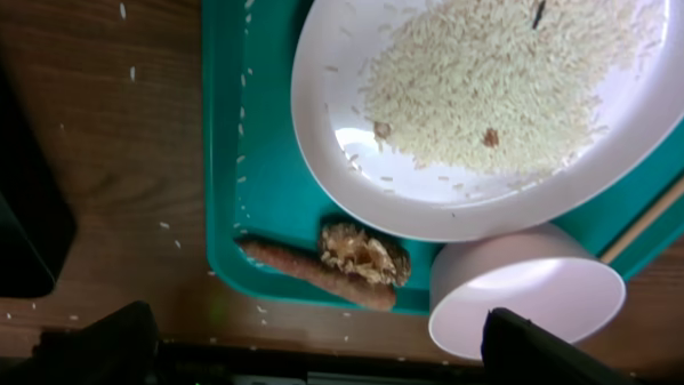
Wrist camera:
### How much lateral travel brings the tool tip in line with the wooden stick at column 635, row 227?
From here, 8.5 inches to the right.

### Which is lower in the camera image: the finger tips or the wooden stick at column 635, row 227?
In the camera image, the finger tips appear lower than the wooden stick at column 635, row 227.

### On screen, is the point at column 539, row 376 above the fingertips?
No.

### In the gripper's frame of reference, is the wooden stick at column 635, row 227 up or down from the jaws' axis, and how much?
Move the gripper 2.4 inches down.

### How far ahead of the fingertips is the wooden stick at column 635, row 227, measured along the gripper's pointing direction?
It's 5.7 inches.

